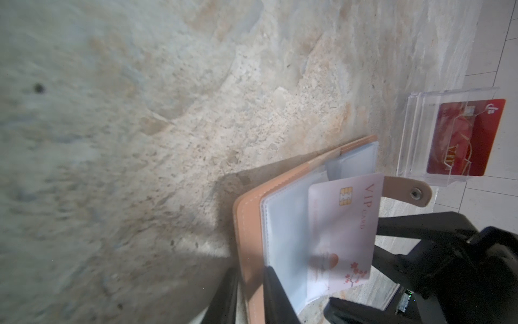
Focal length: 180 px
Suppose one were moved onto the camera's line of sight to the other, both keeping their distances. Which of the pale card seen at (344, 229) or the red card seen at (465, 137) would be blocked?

The red card.

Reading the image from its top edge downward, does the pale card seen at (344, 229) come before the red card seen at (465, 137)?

No.

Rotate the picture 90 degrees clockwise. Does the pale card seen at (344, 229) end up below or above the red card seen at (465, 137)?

Above.

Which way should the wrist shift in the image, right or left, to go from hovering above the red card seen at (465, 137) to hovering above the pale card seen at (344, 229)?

Left.

